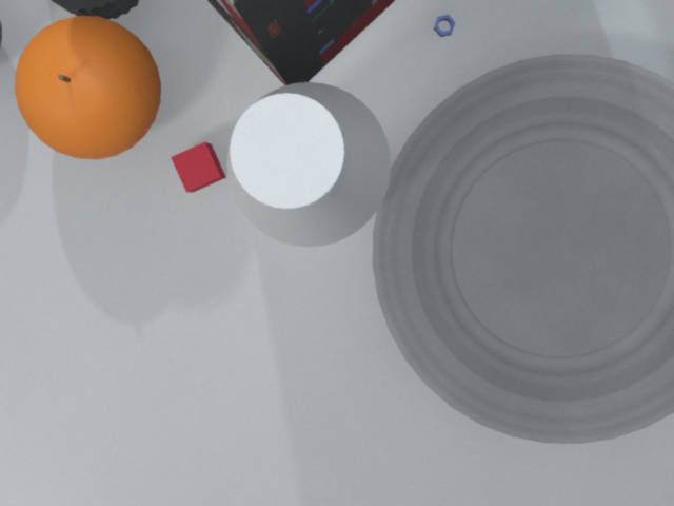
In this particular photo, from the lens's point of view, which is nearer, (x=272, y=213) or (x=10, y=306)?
(x=272, y=213)

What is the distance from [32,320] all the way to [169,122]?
12.8 cm

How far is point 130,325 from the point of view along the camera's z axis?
0.473 meters

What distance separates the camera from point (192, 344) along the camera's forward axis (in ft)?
1.550

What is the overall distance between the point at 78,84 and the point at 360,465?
23.8cm

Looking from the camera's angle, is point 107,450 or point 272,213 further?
point 107,450

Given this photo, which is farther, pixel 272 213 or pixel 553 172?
pixel 553 172

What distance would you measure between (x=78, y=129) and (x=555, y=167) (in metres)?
0.235

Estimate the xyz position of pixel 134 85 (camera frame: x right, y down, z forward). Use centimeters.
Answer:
(-9.4, -7.7, 41.4)

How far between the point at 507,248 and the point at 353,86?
115 millimetres

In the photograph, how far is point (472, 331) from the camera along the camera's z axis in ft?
1.512

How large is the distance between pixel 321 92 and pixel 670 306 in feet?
0.792

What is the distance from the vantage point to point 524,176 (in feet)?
1.503

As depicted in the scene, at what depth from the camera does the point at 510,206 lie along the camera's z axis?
459 mm

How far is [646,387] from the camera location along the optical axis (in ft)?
1.482

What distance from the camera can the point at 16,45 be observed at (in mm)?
466

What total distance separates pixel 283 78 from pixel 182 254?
0.120 meters

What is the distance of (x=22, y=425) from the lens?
1.568ft

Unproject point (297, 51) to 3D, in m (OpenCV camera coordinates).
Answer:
(-0.016, -0.084, 0.372)

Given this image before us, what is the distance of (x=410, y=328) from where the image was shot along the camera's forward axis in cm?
45.1

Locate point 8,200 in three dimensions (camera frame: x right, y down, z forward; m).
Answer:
(-0.172, -0.027, 0.471)
